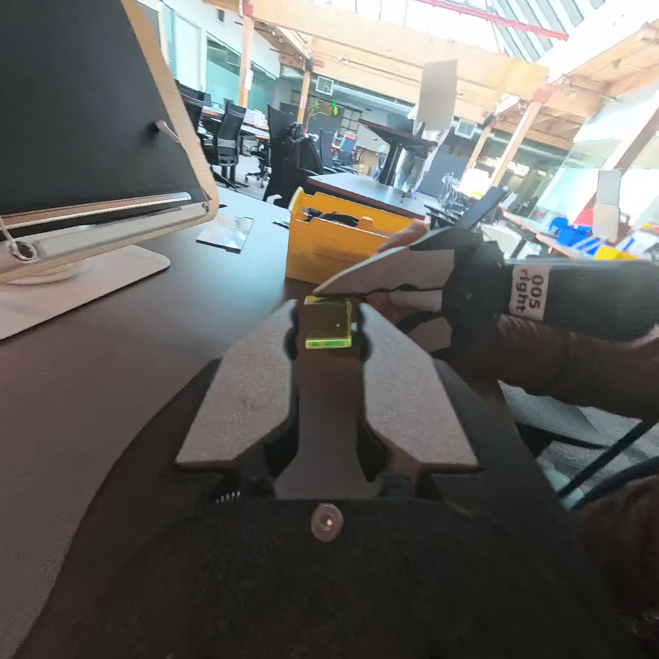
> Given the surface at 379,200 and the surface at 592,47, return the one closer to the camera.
The surface at 379,200
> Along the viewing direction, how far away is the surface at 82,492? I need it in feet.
0.5 feet
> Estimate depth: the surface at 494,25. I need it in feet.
15.6 feet
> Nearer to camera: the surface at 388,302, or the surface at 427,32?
The surface at 388,302
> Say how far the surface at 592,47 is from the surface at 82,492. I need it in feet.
23.6 feet
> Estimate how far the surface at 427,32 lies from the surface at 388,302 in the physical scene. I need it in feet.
23.7 feet
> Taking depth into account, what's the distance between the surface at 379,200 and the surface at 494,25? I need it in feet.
19.6 feet
